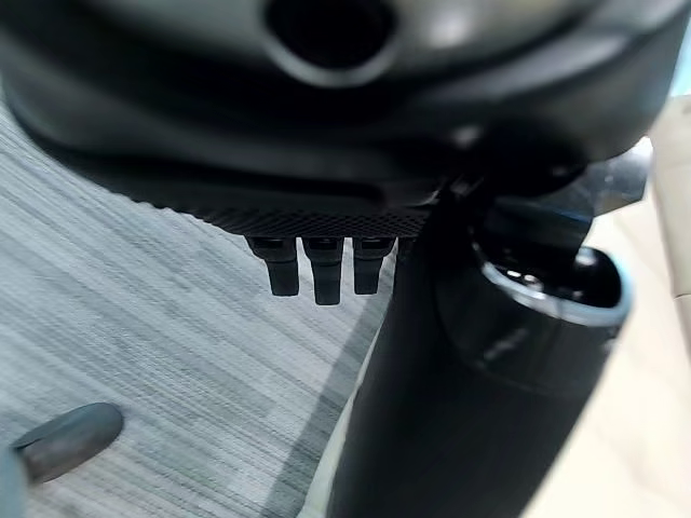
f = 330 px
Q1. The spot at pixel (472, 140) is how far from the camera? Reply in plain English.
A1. In this image, the depth of the spot at pixel (472, 140) is roughly 5.7 centimeters.

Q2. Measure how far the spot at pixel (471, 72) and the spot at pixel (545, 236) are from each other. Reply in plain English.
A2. The vector from the spot at pixel (471, 72) to the spot at pixel (545, 236) has a length of 3.7 centimeters.

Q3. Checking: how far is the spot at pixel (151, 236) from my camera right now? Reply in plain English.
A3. The photo places the spot at pixel (151, 236) at a depth of 60.1 centimeters.

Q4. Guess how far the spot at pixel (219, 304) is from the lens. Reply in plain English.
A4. The photo places the spot at pixel (219, 304) at a depth of 63.1 centimeters.

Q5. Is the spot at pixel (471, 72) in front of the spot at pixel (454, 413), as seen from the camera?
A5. Yes

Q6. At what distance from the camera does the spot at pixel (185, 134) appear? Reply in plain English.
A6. The spot at pixel (185, 134) appears at a camera distance of 5.5 centimeters.

